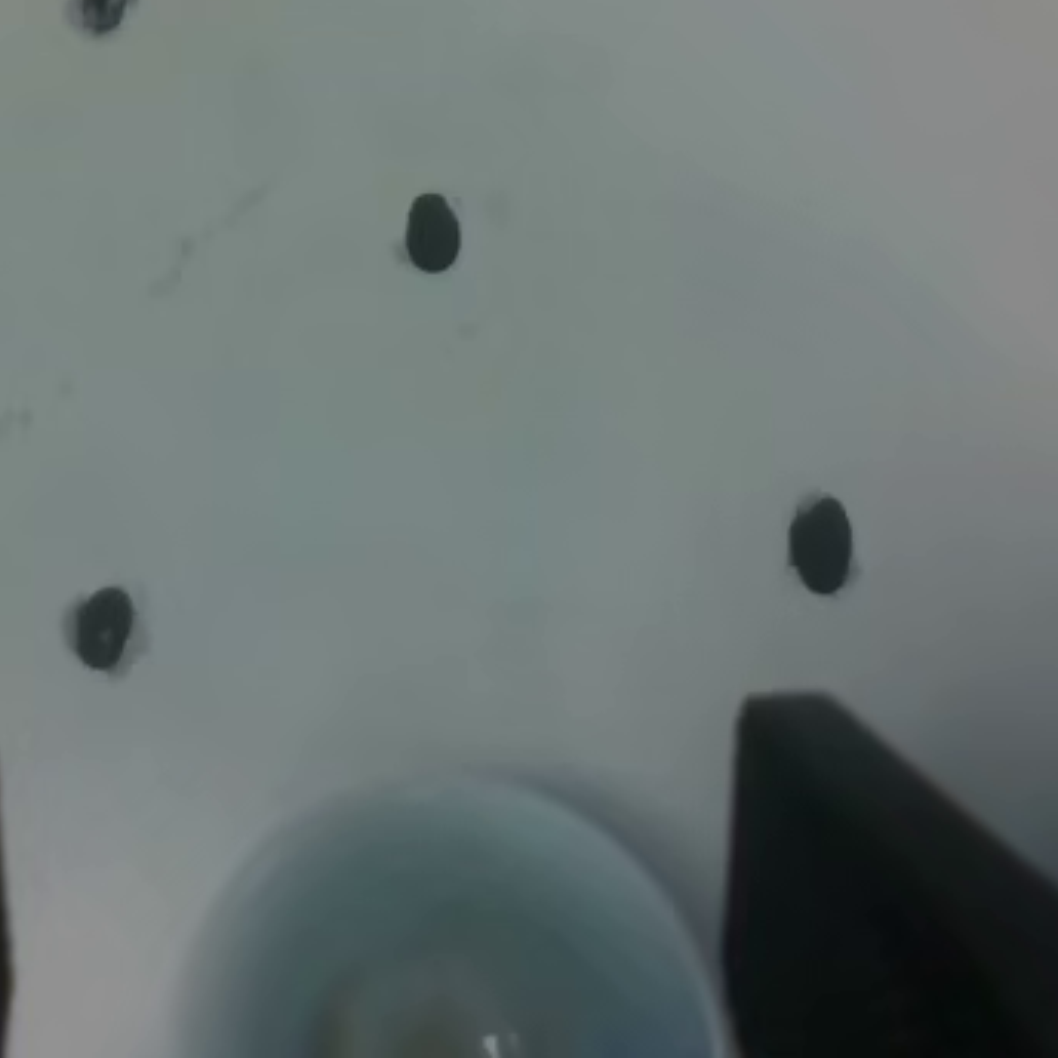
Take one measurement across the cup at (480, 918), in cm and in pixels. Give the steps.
Physical size ≈ 5.0 cm
Opposite edges: (207, 918), (681, 918)
Size in pixels = 681 - 207 = 474 px
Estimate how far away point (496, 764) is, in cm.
24.1
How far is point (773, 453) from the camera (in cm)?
25.3
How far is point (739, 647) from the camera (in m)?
0.244
